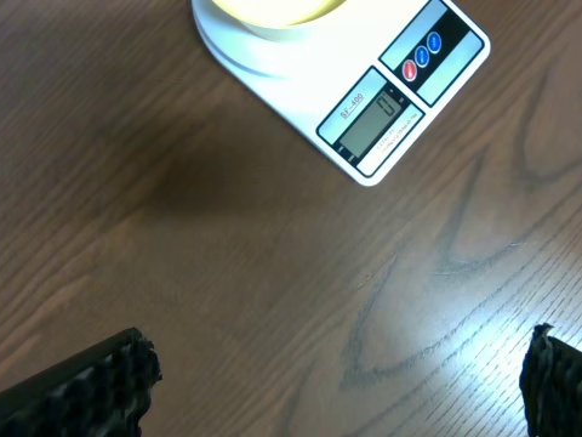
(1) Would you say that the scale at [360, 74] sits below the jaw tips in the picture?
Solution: No
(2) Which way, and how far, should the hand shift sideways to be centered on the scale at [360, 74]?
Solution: 0.014m right
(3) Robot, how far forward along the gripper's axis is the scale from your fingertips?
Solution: Approximately 0.243m
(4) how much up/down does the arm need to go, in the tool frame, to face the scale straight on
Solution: 0.039m up
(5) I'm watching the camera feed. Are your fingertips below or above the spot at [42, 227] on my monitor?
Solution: Below
